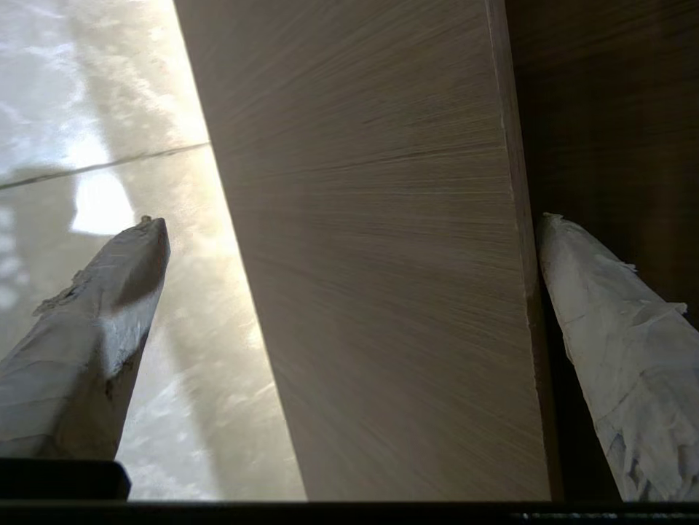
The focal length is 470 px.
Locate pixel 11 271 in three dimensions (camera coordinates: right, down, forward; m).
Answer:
(-0.325, 0.009, 0.424)

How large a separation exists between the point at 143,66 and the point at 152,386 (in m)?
0.334

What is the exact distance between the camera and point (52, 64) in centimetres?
41.8

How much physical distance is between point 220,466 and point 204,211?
0.982 ft

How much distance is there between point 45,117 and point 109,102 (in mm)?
60

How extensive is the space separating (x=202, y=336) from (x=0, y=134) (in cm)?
27.7

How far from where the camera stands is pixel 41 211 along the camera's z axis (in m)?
0.429

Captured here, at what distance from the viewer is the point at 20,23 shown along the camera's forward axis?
402 mm

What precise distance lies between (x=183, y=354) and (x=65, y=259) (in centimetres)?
15.7

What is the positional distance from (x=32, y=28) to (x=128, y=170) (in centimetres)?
14.8

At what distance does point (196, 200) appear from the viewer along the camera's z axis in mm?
494

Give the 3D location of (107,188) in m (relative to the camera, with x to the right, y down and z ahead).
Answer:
(-0.243, -0.074, 0.454)

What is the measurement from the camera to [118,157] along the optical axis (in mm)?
454

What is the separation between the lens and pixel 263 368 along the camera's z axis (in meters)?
0.558

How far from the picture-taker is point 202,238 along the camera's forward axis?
1.650 feet

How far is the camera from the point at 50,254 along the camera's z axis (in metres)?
0.438

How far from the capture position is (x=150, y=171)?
0.470 meters

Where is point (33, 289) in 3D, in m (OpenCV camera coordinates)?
(-0.309, 0.026, 0.435)
